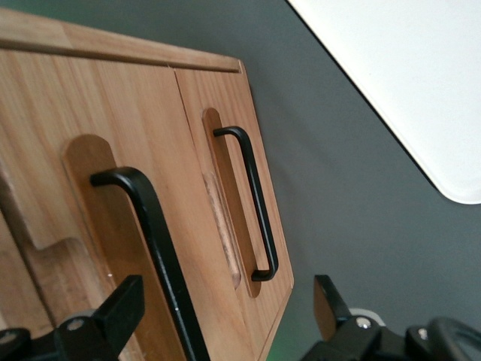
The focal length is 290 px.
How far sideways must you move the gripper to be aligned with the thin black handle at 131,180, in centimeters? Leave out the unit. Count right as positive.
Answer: -4.7
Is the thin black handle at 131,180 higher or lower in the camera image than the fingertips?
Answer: higher
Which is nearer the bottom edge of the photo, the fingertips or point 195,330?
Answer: point 195,330
